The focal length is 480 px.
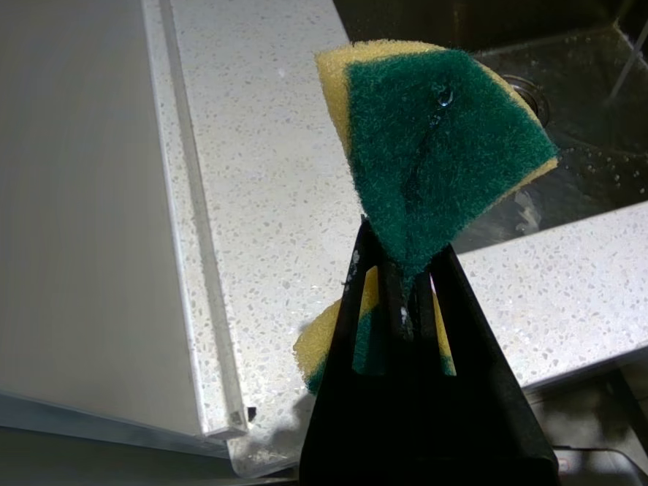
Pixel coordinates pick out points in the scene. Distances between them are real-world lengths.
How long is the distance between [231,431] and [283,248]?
12.8cm

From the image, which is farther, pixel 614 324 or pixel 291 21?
pixel 291 21

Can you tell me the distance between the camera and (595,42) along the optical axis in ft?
2.22

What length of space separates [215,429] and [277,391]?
50 mm

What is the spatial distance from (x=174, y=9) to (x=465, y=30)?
390mm

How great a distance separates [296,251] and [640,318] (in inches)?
9.30

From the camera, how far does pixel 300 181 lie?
0.37 metres

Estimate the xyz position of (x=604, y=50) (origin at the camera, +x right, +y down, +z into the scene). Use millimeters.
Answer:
(411, -282, 669)

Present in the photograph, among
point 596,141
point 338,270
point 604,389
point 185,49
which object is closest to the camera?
point 338,270

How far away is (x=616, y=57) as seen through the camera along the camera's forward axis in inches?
26.06

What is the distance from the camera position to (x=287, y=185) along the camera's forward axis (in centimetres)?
36.9

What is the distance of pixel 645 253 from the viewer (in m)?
0.32

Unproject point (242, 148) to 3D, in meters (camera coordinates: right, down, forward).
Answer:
(-0.064, -0.075, 0.388)

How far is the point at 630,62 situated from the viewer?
65.2 cm

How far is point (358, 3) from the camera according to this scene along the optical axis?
1.882ft

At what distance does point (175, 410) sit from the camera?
0.23 m

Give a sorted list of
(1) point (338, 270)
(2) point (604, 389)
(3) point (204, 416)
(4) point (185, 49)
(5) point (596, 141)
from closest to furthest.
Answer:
1. (3) point (204, 416)
2. (1) point (338, 270)
3. (4) point (185, 49)
4. (5) point (596, 141)
5. (2) point (604, 389)

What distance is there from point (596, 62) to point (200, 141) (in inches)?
23.14

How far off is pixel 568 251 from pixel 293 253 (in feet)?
0.63

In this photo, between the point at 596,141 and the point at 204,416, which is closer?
the point at 204,416

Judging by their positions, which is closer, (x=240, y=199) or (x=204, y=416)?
(x=204, y=416)

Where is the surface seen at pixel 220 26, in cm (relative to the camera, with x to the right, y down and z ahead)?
(-9.5, -20.2, 45.3)

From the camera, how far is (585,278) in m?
0.31
